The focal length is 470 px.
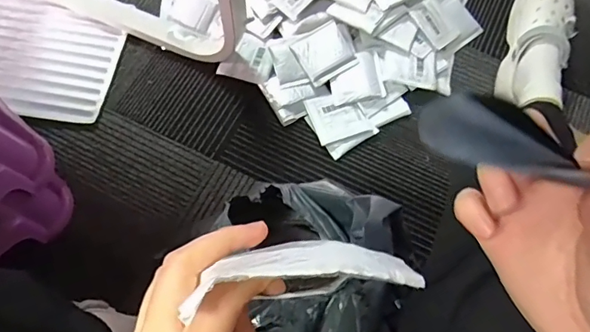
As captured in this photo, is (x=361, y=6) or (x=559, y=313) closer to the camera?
(x=559, y=313)

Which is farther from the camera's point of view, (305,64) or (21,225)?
(305,64)

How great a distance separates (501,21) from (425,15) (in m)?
0.22

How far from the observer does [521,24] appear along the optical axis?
973 millimetres

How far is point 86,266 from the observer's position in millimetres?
825

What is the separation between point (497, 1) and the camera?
3.759ft

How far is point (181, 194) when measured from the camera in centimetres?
89.3

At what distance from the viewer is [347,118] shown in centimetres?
95.2

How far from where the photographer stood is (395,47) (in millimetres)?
987

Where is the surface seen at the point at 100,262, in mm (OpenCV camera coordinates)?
(-341, 169, 831)

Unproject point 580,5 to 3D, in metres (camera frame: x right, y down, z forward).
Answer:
(0.727, -0.408, 1.207)

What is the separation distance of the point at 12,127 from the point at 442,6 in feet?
2.92

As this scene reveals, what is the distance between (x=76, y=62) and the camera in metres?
1.01

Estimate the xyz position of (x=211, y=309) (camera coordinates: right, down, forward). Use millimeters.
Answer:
(-33, 57, 187)

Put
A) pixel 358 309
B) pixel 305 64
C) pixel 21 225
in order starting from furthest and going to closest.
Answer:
pixel 305 64
pixel 21 225
pixel 358 309

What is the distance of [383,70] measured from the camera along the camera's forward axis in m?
0.98

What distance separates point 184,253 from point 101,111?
0.83 metres

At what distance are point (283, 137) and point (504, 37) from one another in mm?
559

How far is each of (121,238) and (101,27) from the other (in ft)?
1.63

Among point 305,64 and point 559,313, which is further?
point 305,64

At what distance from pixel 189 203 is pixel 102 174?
182mm

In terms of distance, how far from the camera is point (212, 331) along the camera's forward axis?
0.19 metres

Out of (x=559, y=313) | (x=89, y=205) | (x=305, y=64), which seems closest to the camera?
(x=559, y=313)
